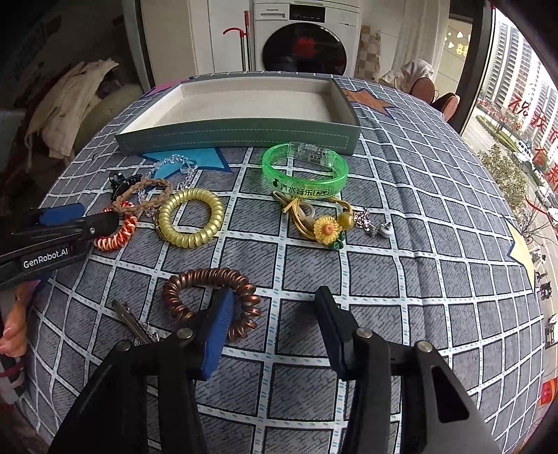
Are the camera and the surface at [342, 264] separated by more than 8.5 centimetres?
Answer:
Yes
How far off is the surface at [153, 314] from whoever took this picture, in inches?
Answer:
The depth is 4.7 inches.
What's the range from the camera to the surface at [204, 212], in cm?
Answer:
16.5 centimetres or so.
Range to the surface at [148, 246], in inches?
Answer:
5.8 inches or so.
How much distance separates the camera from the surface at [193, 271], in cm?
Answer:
About 13.0 centimetres.
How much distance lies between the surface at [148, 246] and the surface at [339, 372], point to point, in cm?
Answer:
15.3 centimetres
